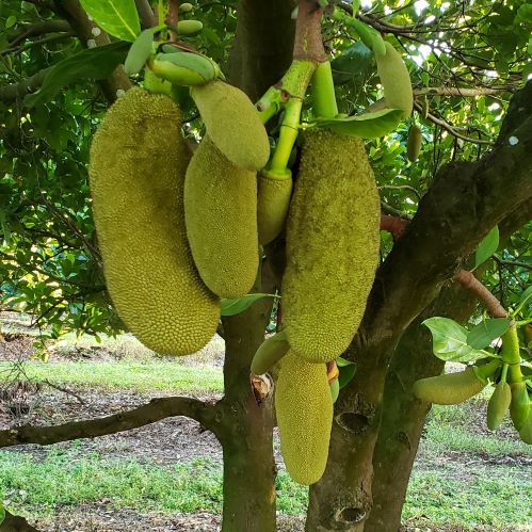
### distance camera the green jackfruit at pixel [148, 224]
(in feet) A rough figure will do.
5 feet.

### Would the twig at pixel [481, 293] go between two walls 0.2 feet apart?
Yes.

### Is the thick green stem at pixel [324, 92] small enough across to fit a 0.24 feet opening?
Yes.

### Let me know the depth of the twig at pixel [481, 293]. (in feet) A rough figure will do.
7 feet.

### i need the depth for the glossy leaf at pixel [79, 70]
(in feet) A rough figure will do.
6 feet.

